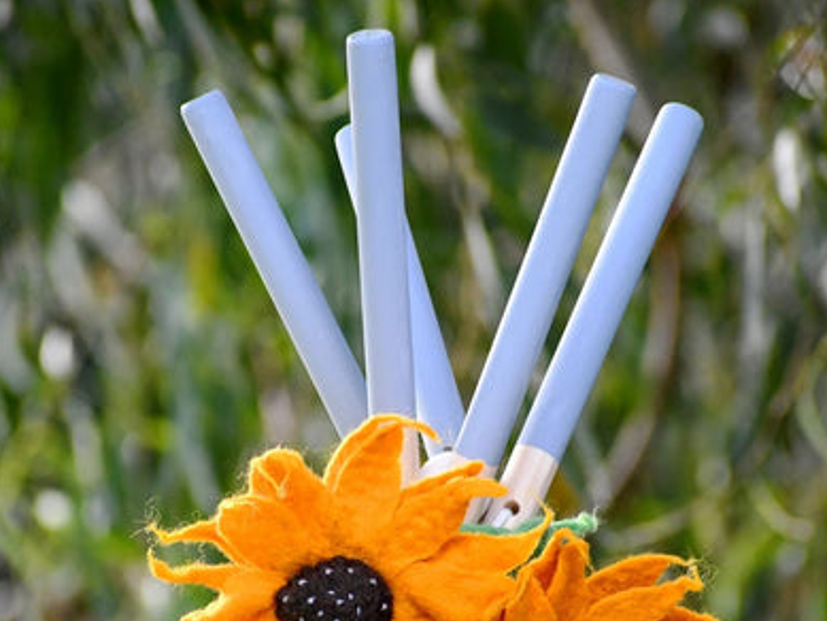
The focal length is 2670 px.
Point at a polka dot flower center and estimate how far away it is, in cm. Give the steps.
Position in the image: (336, 609)
Opposite edges: (275, 607), (392, 611)
Apparent span = sqrt((392 - 275)^2 + (611 - 607)^2) = 117 px
Physical span: about 5.0 cm
Distance from the camera = focal length * physical span / apparent span = 2670 * 5.0 / 117 = 114.1 cm
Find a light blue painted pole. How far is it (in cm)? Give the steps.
Position in the image: (547, 266)
Opposite edges: (475, 458), (615, 79)
Apparent span = sqrt((615 - 475)^2 + (458 - 79)^2) = 404 px
Physical span: about 18.8 cm
Distance from the camera = focal length * physical span / apparent span = 2670 * 18.8 / 404 = 124.2 cm
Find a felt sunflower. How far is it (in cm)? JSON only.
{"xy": [341, 600], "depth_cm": 113.2}
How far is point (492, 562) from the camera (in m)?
1.148
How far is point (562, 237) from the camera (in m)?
1.242
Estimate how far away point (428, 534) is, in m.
1.146
